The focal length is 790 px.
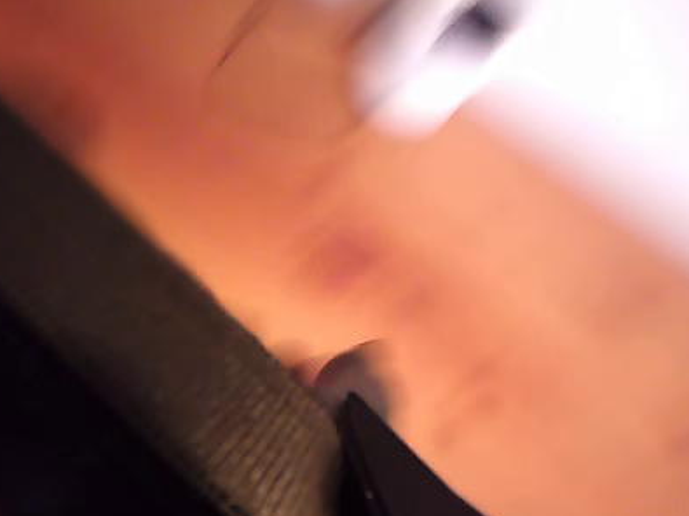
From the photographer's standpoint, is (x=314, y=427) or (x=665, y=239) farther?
(x=665, y=239)

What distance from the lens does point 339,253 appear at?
0.474 m

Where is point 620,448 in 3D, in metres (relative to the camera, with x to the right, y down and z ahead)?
(0.166, 0.115, 0.488)

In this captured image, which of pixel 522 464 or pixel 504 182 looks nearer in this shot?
pixel 522 464

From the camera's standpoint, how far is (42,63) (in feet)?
1.482

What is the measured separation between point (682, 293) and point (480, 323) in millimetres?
182

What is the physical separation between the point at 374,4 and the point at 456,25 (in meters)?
0.065

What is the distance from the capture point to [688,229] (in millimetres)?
615

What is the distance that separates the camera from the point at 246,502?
0.300ft

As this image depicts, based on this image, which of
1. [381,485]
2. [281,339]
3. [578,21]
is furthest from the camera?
[578,21]

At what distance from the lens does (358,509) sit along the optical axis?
0.101m

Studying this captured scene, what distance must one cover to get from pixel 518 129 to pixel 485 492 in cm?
27.9

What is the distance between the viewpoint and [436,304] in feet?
1.589

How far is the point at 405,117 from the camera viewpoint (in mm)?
552

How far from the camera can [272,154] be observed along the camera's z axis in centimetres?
49.0

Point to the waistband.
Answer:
(102, 335)

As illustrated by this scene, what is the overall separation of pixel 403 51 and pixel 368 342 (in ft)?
0.766

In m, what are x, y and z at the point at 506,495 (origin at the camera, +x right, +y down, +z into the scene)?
(0.088, 0.130, 0.440)
